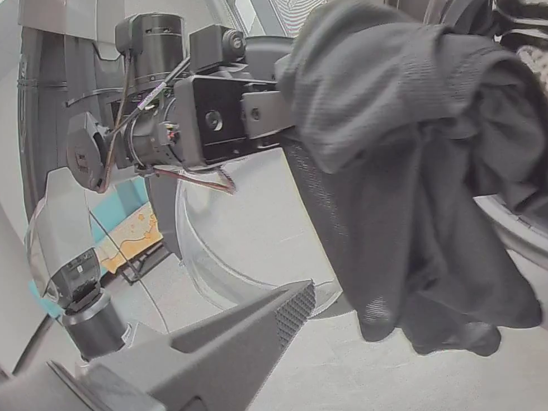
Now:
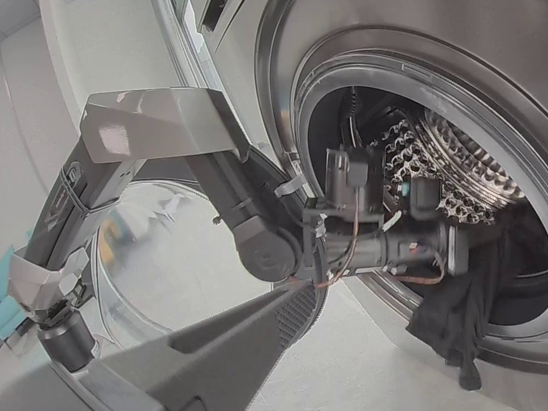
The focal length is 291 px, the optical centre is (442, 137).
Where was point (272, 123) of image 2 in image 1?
hidden
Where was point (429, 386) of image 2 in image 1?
[519, 337]
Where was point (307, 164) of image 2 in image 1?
hidden
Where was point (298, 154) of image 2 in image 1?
hidden
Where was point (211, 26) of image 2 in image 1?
out of view
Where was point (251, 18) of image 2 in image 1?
out of view
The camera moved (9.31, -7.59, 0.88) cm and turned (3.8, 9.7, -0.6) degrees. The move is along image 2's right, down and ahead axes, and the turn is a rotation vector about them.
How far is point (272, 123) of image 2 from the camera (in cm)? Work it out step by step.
Same point in image 1: hidden, so can't triangulate
Estimated depth ≈ 33.4 cm
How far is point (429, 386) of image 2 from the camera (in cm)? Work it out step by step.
Same point in image 1: (519, 337)
Lens distortion: too large to triangulate
Estimated depth ≈ 49.3 cm
